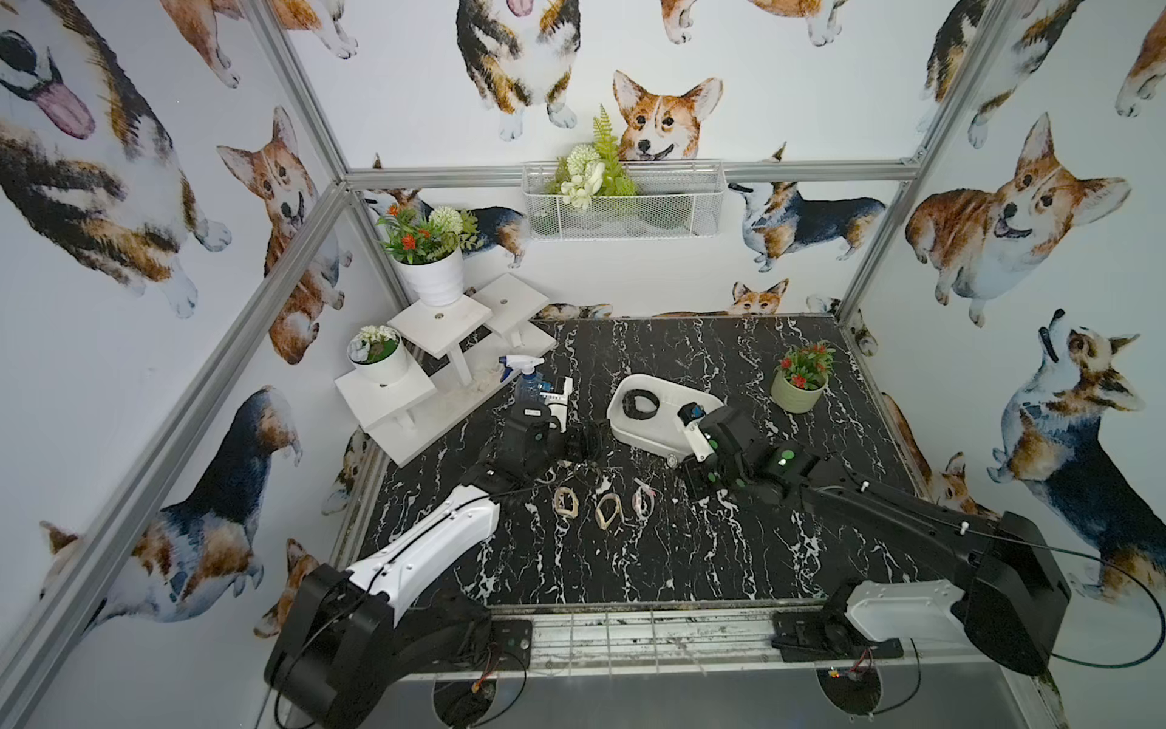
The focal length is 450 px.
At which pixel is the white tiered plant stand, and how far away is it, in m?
(464, 340), 0.913 m
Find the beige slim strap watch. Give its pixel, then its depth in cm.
(605, 523), 85.9 cm
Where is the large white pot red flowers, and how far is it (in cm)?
(427, 250), 85.3 cm
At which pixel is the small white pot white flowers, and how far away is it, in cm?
(378, 353), 85.9 cm
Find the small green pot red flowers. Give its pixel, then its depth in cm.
(800, 379), 98.0 cm
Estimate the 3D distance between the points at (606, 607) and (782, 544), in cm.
34.9
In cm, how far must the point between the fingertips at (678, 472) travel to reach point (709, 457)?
11.6
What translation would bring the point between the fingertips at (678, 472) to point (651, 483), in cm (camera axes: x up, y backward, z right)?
-5.2, -11.2, -3.8
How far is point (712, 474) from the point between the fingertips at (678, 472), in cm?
13.0
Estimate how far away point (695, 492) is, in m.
0.717
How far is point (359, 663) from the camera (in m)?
0.397
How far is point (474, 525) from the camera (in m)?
0.548
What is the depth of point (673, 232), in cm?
92.7
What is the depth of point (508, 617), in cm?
78.7
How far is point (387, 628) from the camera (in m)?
0.415
